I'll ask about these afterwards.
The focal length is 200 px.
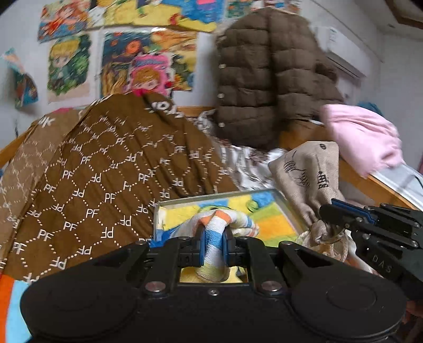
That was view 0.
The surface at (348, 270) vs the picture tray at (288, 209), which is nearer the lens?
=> the surface at (348, 270)
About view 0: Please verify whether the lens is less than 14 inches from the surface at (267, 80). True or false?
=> false
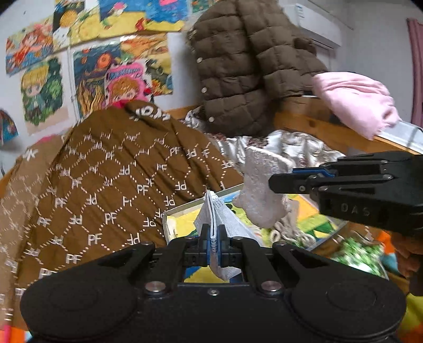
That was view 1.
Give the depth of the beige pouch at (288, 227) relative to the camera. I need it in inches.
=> 14.3 inches
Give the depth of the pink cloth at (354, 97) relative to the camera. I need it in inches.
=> 17.3 inches
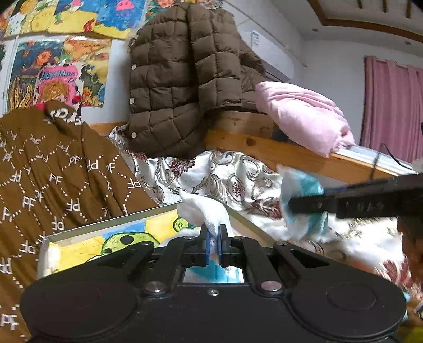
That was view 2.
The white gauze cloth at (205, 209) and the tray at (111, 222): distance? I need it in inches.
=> 10.2 inches
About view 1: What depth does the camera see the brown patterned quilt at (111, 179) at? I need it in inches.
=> 18.5 inches
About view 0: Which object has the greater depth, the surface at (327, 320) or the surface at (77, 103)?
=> the surface at (77, 103)
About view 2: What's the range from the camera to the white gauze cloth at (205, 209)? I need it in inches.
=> 5.9 inches
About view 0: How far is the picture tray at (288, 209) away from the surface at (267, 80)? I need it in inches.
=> 20.3 inches
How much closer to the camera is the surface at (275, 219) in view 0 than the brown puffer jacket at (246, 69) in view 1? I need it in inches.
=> 6.3 inches
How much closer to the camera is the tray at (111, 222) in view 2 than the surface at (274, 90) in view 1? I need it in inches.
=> 10.8 inches
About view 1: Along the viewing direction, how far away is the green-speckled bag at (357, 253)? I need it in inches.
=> 10.8 inches
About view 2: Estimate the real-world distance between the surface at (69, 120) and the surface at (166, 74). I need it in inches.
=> 14.0 inches
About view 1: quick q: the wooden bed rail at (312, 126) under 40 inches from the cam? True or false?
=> true
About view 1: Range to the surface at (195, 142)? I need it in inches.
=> 23.0 inches
